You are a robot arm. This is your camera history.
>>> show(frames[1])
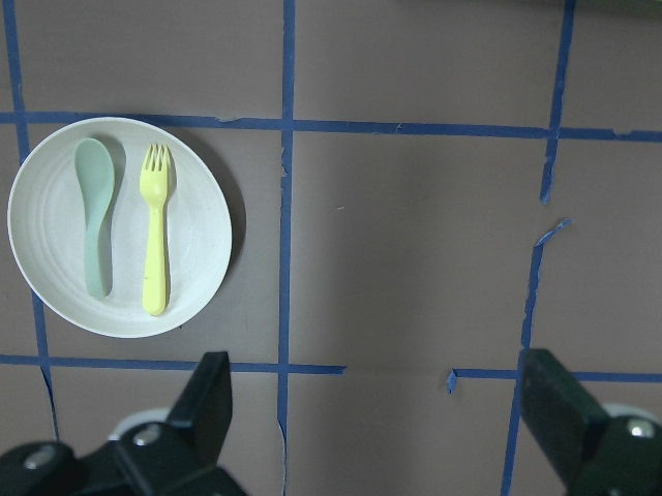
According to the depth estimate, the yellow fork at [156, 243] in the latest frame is 440mm from the camera.
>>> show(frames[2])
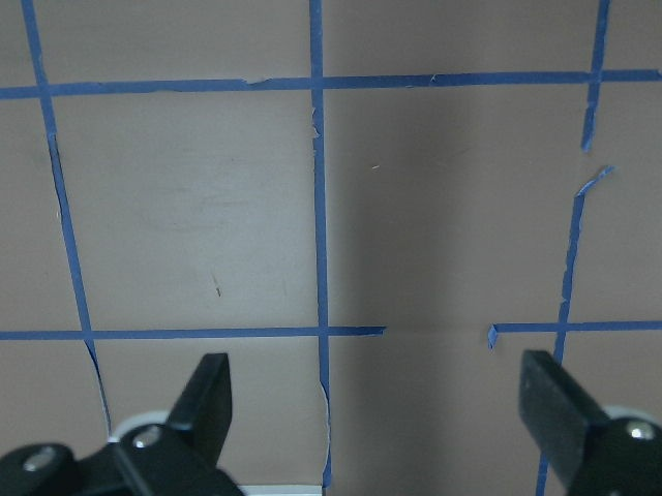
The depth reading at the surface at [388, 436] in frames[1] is 503mm.
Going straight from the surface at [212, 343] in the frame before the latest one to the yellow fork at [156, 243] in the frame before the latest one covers 114mm.
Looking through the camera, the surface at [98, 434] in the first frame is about 503mm away.
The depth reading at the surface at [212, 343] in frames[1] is 480mm.
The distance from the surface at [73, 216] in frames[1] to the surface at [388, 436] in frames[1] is 377mm.
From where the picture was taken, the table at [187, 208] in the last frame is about 447mm away.
